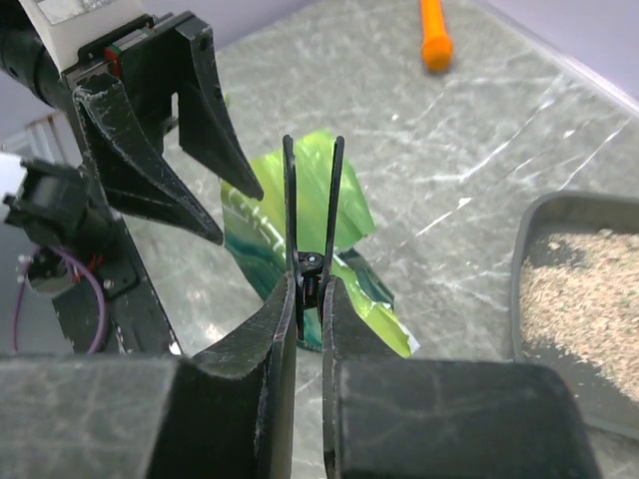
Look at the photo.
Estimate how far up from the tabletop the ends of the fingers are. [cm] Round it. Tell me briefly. The drop is 34 cm.
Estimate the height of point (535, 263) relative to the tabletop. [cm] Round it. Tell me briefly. It's 0 cm up.
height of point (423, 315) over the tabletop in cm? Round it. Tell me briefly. It's 0 cm up.
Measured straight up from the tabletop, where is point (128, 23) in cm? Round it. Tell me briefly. Its height is 35 cm.
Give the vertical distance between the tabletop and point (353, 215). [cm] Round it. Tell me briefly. Its height is 16 cm.
